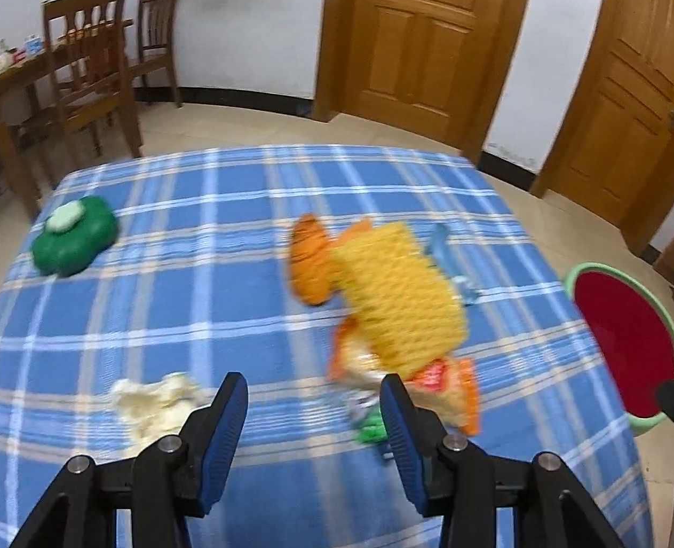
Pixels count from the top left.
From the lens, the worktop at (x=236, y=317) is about 21.3 cm away.
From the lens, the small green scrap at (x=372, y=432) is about 16.0 cm away.
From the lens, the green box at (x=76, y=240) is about 21.2 cm away.
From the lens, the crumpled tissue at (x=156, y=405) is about 13.5 cm away.
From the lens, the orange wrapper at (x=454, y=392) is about 17.5 cm away.
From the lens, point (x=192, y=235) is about 26.1 cm away.
